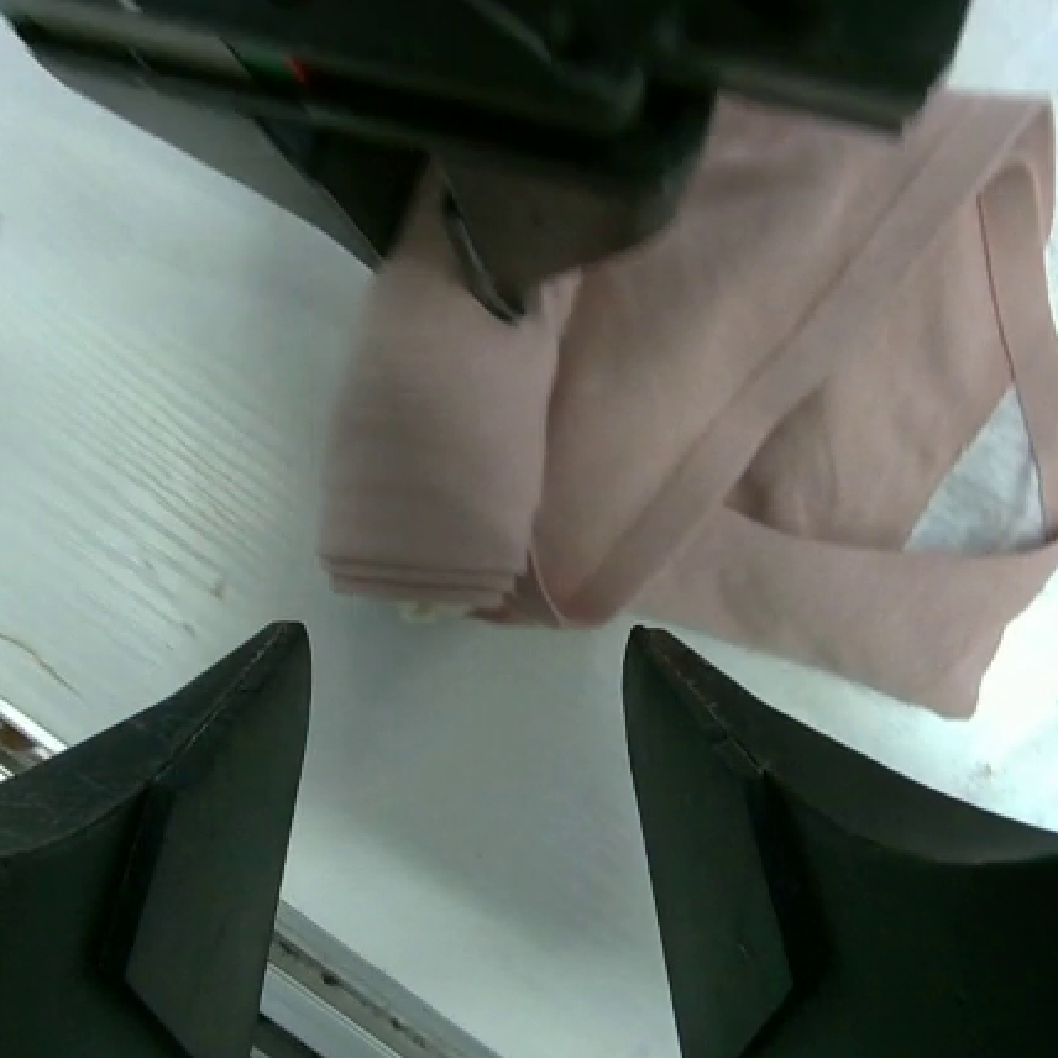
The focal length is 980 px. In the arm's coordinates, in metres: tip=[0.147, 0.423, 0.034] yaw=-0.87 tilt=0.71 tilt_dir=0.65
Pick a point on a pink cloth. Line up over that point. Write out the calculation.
Pink cloth: at (715, 431)
Where the gripper would land: (447, 629)
Gap right in the picture ≈ 0.045 m
Gap up in the picture ≈ 0.029 m
Picture right, in the arm's axes = (cos(yaw), sin(yaw)) = (cos(-0.87), sin(-0.87)) = (0.645, -0.764)
Picture up, in the arm's axes = (-sin(yaw), cos(yaw)) = (0.764, 0.645)
Move = gap right × picture right + gap up × picture up = 0.045 × (0.645, -0.764) + 0.029 × (0.764, 0.645) = (0.051, -0.016) m
Target = tip + move = (0.147, 0.423) + (0.051, -0.016) = (0.198, 0.407) m
Length of the move = √(0.051² + (-0.016)²) = 0.053 m
Lined up already (within 0.02 m)? 0.053 ≥ 0.02, so no
